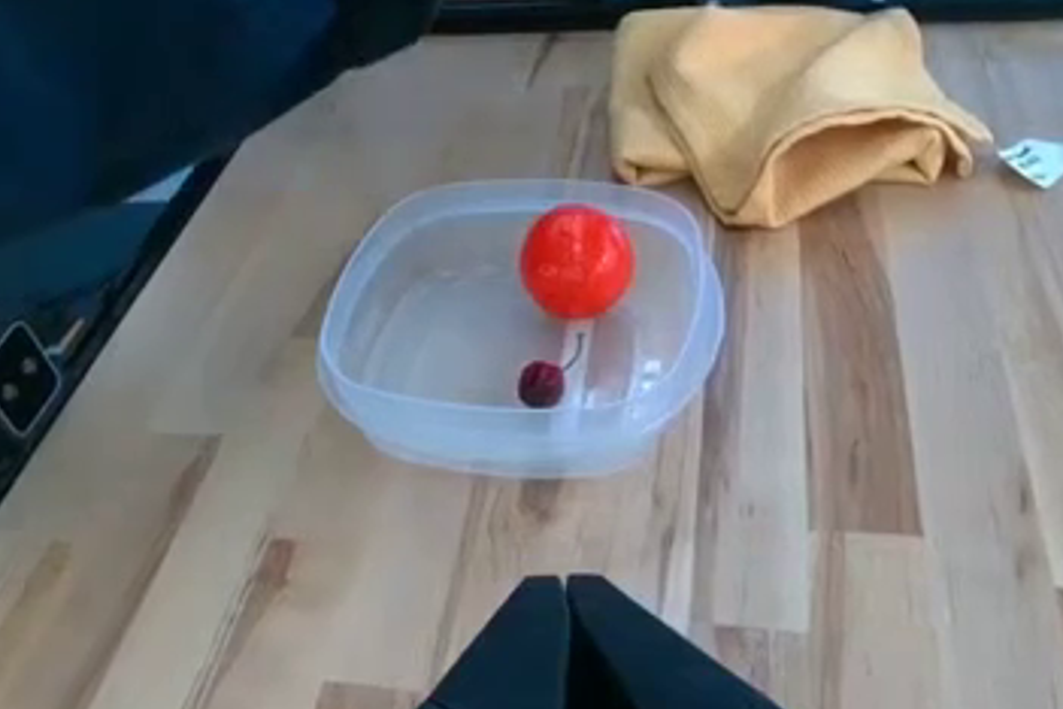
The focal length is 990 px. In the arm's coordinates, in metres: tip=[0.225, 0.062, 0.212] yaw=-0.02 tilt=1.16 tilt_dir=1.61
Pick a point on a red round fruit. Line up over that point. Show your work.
Red round fruit: pixel (576, 252)
Where the gripper would land: below the image
Gap right in the image ≈ 0.014 m
Gap up in the image ≈ 0.323 m
Image right, in the arm's axes = (cos(yaw), sin(yaw)) = (cos(-0.02), sin(-0.02)) = (1.000, -0.020)
Image up, in the arm's axes = (-sin(yaw), cos(yaw)) = (0.020, 1.000)
Move = gap right · image right + gap up · image up = 0.014 · (1.000, -0.020) + 0.323 · (0.020, 1.000) = (0.020, 0.323) m
Goal = tip + move = (0.225, 0.062) + (0.020, 0.323) = (0.245, 0.385) m
Length of the move = √(0.020² + 0.323²) = 0.324 m
Lined up already (within 0.02 m)? 0.324 ≥ 0.02, so no
